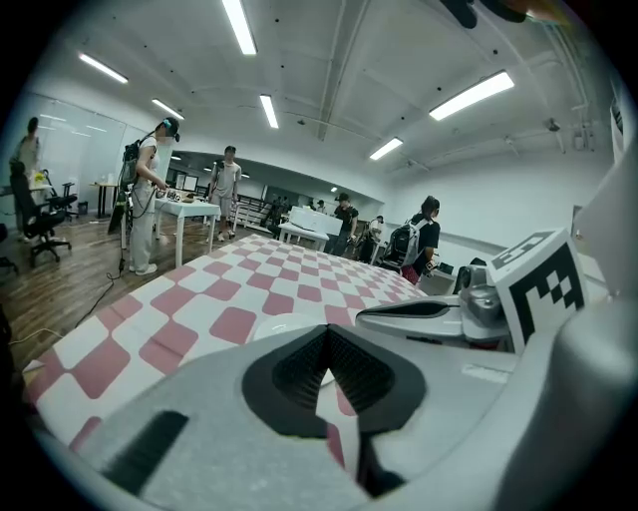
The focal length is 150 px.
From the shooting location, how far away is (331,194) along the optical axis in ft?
16.380

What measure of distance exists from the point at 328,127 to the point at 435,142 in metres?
2.597

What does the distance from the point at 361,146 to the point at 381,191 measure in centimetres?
154.2

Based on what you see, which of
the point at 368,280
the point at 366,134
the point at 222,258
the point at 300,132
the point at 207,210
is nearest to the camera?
the point at 222,258

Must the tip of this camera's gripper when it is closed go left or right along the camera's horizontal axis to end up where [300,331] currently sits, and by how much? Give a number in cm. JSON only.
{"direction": "left", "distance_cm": 2.3}

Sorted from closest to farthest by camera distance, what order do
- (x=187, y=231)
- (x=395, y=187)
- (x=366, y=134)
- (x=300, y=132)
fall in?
(x=187, y=231), (x=366, y=134), (x=300, y=132), (x=395, y=187)

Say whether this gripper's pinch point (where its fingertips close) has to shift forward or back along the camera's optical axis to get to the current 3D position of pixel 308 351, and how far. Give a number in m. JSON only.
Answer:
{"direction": "back", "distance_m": 0.031}

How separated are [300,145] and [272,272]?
4.640 metres

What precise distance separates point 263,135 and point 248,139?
1.481 ft

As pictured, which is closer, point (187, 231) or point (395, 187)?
point (187, 231)

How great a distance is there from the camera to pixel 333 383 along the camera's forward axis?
0.563 feet

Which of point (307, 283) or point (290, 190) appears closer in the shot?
point (307, 283)

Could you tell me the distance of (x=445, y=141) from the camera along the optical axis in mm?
2110

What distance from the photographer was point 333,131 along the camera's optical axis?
11.073 ft

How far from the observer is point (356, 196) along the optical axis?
486.7cm

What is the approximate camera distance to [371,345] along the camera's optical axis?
72 millimetres

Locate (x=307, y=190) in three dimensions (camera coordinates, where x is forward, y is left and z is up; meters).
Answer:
(4.897, 0.512, 2.178)

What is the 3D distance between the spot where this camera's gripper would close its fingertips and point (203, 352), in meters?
0.190

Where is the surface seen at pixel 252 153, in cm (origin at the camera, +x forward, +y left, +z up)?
(365.2, 201.4, 291.0)

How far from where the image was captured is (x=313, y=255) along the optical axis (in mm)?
790

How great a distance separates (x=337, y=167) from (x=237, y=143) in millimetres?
3044

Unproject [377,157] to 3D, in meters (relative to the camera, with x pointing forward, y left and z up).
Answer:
(3.146, -1.312, 2.326)

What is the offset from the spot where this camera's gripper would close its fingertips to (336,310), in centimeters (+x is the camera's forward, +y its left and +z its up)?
(25.3, -2.7, -8.9)

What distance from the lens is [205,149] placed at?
331.0cm

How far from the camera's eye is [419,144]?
2.606 metres

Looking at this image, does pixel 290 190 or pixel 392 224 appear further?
pixel 290 190

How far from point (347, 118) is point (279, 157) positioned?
2139mm
